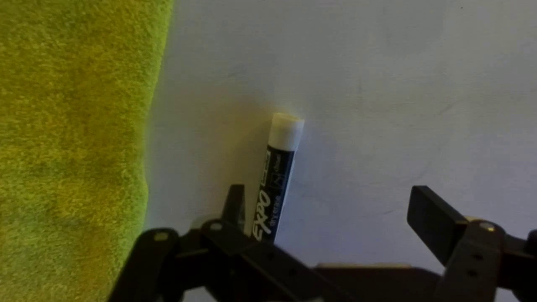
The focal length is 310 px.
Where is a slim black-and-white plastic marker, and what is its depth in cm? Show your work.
Position in the image: (276, 180)
Edge pixels: (262, 175), (289, 181)
Apparent size = sqrt((289 - 262)^2 + (181 - 175)^2) = 28 px
Real size: about 1.6 cm
Depth = focal length * real size / apparent size = 310 * 1.6 / 28 = 17.7 cm
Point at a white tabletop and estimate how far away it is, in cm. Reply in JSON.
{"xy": [356, 147], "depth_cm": 19.1}
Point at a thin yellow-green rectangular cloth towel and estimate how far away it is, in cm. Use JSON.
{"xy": [75, 147], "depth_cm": 16.7}
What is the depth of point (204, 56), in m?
0.166
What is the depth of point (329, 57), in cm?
17.2
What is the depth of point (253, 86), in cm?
17.3
